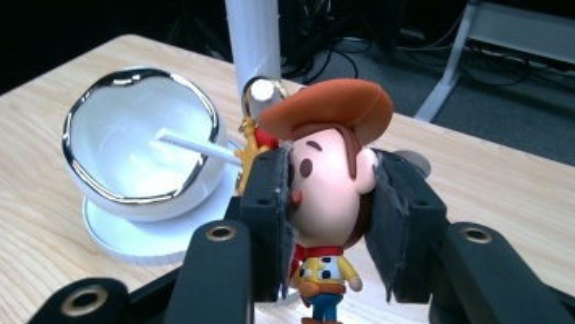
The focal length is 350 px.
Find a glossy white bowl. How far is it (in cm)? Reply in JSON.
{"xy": [146, 179], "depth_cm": 34.4}
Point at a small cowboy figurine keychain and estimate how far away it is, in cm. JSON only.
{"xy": [332, 117], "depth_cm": 9.8}
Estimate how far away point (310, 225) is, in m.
0.093
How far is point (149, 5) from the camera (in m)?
1.313
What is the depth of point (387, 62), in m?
1.789
